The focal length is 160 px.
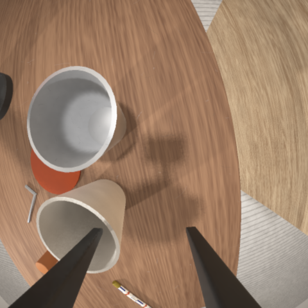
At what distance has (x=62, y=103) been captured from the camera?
5.01 inches

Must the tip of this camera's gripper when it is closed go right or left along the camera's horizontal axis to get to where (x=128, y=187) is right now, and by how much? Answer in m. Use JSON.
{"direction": "left", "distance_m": 0.026}

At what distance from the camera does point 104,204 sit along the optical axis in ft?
0.40

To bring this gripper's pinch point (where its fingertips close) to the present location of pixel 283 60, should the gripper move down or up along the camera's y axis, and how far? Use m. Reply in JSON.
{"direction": "up", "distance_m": 0.338}

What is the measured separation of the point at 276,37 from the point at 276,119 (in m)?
0.28

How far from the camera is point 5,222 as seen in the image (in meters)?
0.21

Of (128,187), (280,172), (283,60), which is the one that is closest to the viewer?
(128,187)

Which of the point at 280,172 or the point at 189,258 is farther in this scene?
the point at 280,172

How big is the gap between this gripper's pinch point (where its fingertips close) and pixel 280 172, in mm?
591

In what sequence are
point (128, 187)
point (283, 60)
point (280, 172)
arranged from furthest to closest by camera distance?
point (280, 172)
point (283, 60)
point (128, 187)

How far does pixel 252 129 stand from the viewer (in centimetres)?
62.1

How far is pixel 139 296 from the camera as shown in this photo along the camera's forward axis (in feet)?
0.75

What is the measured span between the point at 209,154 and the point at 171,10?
220 millimetres

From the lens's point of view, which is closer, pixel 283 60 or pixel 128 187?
pixel 128 187

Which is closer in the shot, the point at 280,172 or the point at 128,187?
the point at 128,187

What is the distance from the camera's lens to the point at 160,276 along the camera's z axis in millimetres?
220

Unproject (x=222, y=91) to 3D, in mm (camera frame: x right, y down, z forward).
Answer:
(90, -82, 188)

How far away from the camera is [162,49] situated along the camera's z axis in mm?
183

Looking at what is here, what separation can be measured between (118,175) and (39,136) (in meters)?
0.11

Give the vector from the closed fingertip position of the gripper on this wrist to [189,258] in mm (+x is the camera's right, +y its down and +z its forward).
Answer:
(65, 109, 105)

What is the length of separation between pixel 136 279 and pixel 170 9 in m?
0.44

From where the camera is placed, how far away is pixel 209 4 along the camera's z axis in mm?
964

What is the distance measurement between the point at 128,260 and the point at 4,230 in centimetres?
28.8

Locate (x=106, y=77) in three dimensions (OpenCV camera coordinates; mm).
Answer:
(-61, -99, 187)

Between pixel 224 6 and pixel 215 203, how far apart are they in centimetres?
79.9

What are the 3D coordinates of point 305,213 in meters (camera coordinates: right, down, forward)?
(0.487, 0.190, 0.333)

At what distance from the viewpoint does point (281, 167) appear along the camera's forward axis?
458 millimetres
